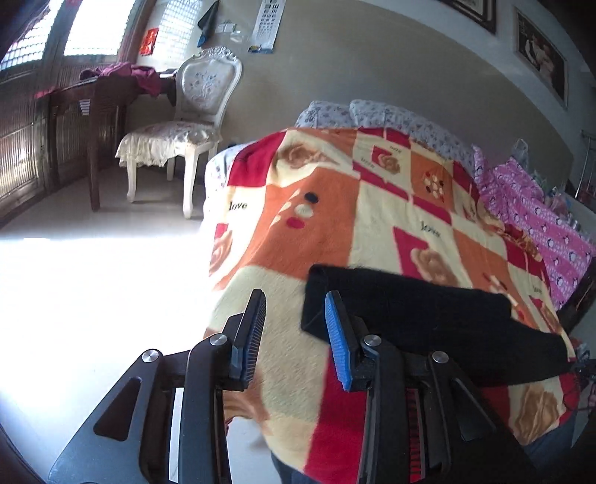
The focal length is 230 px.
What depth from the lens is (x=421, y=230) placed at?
1.418 feet

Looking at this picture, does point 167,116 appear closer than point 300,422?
No

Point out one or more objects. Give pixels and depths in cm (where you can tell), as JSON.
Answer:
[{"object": "black pants", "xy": [428, 317], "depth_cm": 20.3}, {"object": "patterned blanket", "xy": [335, 216], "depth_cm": 38.8}, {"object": "white chair", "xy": [186, 127], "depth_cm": 104.2}, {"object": "dark wooden desk", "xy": [93, 101]}]

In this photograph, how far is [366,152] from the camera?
834 millimetres

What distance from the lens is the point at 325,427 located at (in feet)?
0.41

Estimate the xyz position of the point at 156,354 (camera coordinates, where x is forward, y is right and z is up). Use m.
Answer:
(0.065, -0.051, -0.041)

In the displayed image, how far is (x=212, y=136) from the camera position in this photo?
1.14 meters

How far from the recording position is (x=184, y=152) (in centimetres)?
96.0

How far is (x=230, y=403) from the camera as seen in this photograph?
0.14 meters

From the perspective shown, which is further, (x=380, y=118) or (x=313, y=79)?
(x=313, y=79)

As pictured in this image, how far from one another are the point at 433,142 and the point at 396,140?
10.43 inches

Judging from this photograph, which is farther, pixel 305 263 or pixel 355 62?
pixel 355 62

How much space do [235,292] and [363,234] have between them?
0.24m

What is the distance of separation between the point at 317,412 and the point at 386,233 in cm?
33.3

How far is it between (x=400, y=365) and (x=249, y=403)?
122 millimetres

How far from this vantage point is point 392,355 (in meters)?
0.07

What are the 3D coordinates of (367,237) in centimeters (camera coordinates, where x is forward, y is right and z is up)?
(36.0, 11.9, 0.8)

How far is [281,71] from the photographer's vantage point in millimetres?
1222
